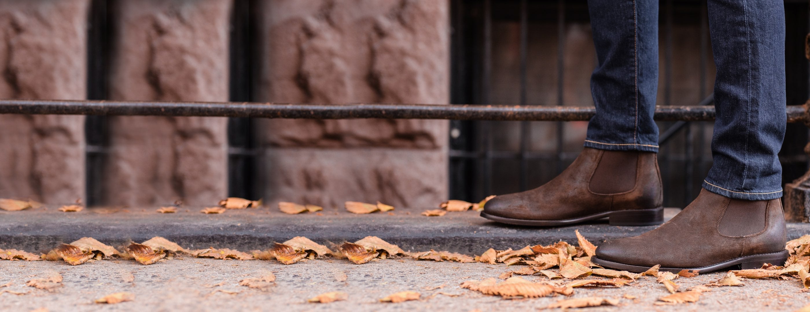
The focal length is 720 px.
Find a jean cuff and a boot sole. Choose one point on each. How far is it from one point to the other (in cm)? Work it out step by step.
Jean cuff: at (740, 194), depth ≈ 104.0 cm
Boot sole: at (715, 267), depth ≈ 104.1 cm
Difference in the image plane ≈ 11.2 cm
Depth difference = 104.1 - 104.0 = 0.1 cm
Total distance = sqrt(difference in the image plane^2 + depth difference^2) = sqrt(11.2^2 + 0.1^2) = 11.2 cm
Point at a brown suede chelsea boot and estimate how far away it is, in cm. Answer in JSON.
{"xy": [705, 237], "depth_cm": 104.6}
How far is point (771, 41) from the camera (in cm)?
102.4
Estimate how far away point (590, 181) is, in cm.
120.3
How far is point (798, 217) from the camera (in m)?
1.297
